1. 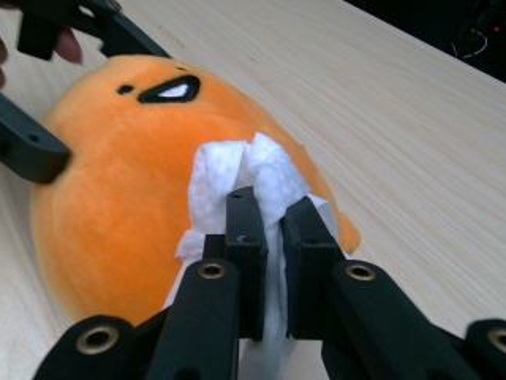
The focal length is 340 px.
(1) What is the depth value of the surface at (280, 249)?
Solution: ~0.087 m
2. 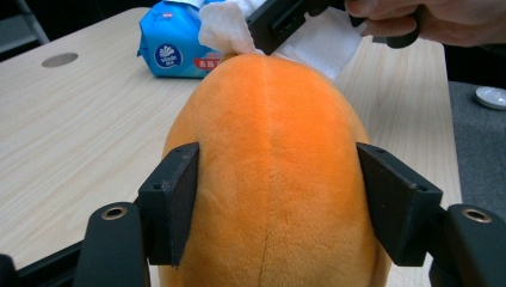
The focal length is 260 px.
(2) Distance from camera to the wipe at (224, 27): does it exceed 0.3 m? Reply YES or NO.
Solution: NO
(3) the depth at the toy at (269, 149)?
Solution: ~0.081 m
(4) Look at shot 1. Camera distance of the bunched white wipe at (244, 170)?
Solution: ~0.101 m
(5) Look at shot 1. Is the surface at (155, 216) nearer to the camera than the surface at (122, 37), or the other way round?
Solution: the surface at (155, 216)
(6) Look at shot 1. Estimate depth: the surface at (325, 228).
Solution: ~0.080 m
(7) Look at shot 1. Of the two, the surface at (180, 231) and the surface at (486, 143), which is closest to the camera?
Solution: the surface at (180, 231)
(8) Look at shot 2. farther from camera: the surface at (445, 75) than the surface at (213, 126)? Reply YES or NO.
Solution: YES
